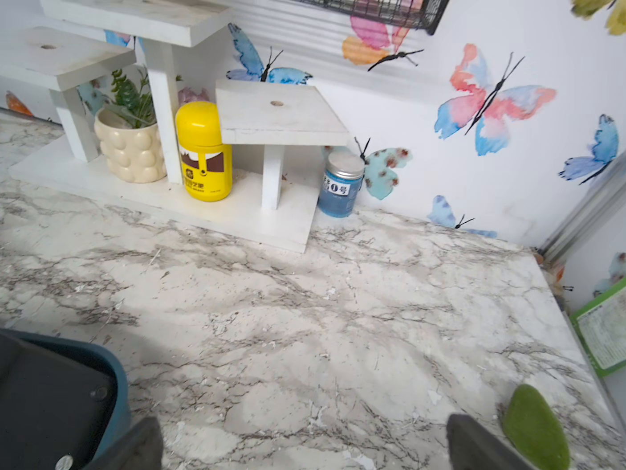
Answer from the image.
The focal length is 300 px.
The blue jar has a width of 59 mm.
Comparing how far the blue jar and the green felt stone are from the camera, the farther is the blue jar.
